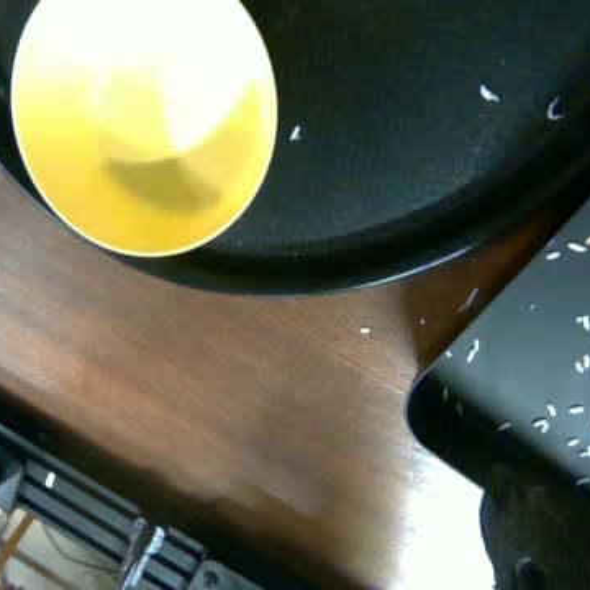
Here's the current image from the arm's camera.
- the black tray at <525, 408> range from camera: 10.2 inches
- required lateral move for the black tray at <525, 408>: Right
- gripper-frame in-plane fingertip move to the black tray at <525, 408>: Right by 5.7 inches, down by 3.4 inches
